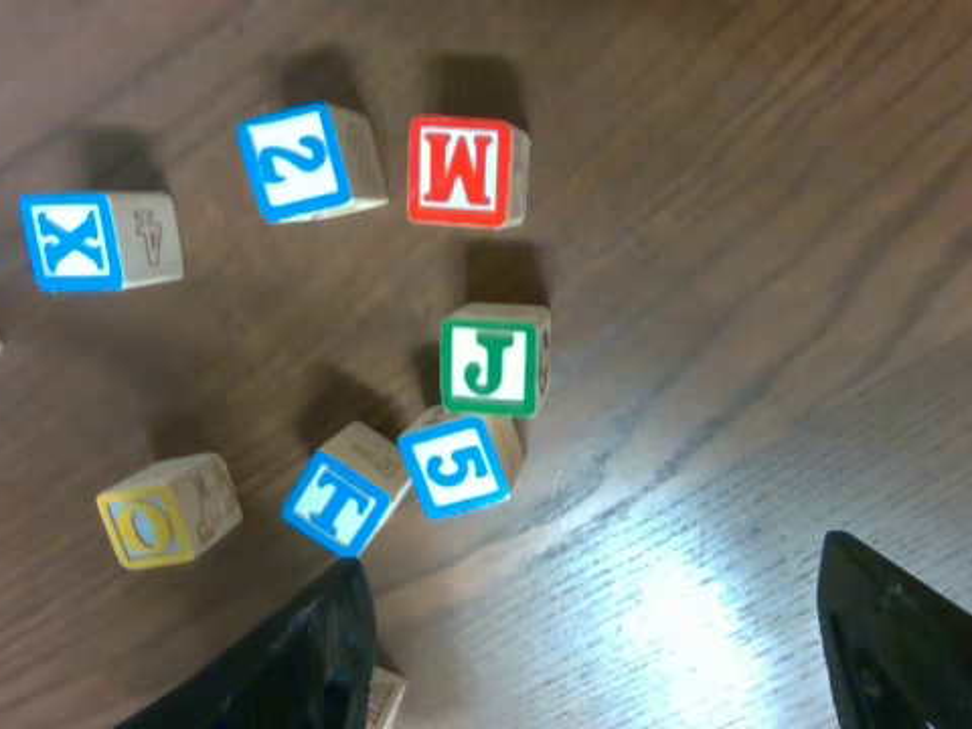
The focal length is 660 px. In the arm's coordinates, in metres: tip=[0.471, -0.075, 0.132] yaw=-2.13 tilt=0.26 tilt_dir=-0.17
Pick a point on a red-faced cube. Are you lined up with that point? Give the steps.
Red-faced cube: at (468, 152)
Going straight down, the gripper lands at: (619, 387)
Gap right in the picture ≈ -0.042 m
Gap up in the picture ≈ 0.075 m
Picture right, in the arm's axes = (cos(yaw), sin(yaw)) = (cos(-2.13), sin(-2.13)) = (-0.531, -0.848)
Picture up, in the arm's axes = (-sin(yaw), cos(yaw)) = (0.848, -0.531)
Move = gap right × picture right + gap up × picture up = -0.042 × (-0.531, -0.848) + 0.075 × (0.848, -0.531) = (0.086, -0.004) m
Target = tip + move = (0.471, -0.075) + (0.086, -0.004) = (0.557, -0.079) m
Distance to move = √(0.086² + (-0.004)²) = 0.086 m
Lined up (within 0.02 m)? 0.086 ≥ 0.02, so no
